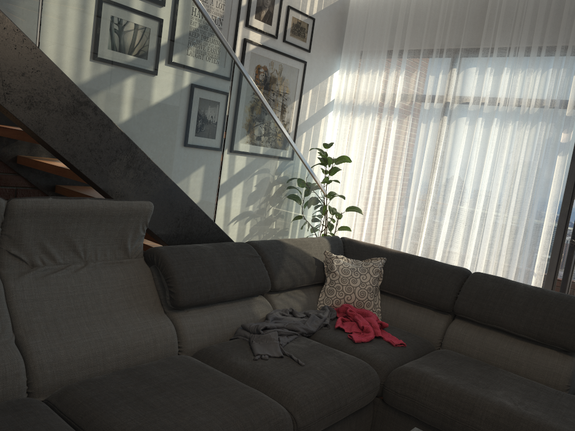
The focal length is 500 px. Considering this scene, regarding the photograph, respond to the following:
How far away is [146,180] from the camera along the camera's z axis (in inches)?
95.5

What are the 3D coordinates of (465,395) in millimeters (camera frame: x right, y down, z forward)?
(745, 754, 2086)

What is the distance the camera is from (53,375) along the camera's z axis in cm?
177

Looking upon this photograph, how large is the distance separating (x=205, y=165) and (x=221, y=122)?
0.85 feet

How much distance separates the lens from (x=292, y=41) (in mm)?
4756

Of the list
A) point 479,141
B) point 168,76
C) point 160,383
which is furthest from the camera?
point 479,141

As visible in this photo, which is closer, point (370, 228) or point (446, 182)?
point (446, 182)

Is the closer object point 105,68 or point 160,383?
point 160,383

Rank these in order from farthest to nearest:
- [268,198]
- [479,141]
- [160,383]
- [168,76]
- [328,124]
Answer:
1. [328,124]
2. [479,141]
3. [268,198]
4. [168,76]
5. [160,383]

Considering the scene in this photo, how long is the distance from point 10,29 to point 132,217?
87 centimetres

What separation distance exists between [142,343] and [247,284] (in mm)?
663

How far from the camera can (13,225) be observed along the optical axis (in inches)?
73.7

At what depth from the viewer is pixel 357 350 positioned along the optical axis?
7.95 feet

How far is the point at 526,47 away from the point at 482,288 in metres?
2.43

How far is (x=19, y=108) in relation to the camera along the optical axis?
1.93m

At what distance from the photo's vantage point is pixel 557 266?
4197mm

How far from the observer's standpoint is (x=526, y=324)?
101 inches

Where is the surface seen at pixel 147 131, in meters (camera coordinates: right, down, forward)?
(-0.68, -0.41, 2.43)

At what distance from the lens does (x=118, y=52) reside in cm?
224

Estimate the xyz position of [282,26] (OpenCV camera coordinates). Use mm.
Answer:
(-44, -1757, 4631)

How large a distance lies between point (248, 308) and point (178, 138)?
3.12 feet

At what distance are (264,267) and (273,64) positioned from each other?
2.54 meters

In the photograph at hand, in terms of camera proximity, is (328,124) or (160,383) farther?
(328,124)
